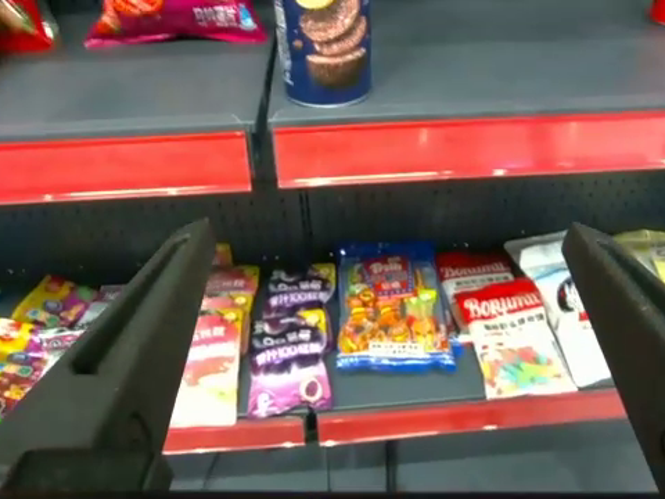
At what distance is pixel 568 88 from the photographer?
0.32m

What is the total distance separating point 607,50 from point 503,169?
0.19m

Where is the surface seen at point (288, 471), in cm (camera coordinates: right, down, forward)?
(-8.6, 45.4, 90.7)

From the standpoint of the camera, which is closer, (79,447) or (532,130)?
(79,447)

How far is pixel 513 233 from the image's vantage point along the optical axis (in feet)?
2.56

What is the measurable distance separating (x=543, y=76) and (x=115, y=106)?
32.1 centimetres

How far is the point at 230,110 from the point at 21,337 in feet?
1.91

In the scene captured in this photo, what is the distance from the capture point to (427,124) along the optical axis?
296 mm

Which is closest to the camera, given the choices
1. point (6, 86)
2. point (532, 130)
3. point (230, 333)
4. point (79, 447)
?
point (79, 447)

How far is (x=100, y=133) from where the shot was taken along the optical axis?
30.3cm

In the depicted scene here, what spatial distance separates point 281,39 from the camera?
311 millimetres

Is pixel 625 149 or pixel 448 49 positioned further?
pixel 448 49

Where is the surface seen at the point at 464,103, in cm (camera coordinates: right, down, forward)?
(9.2, -10.1, 30.7)

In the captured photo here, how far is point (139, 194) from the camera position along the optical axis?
0.31 m

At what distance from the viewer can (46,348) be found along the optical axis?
657 millimetres

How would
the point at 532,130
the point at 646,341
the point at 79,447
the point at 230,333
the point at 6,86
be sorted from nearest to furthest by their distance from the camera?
the point at 79,447
the point at 646,341
the point at 532,130
the point at 6,86
the point at 230,333

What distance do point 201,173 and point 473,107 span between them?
0.19 meters

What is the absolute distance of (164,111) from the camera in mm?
321

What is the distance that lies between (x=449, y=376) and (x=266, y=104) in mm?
437

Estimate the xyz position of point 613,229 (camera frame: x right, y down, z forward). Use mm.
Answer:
(513, -36, 785)

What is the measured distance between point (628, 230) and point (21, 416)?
36.61 inches

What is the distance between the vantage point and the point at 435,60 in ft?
1.24

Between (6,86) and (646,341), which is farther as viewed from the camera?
(6,86)
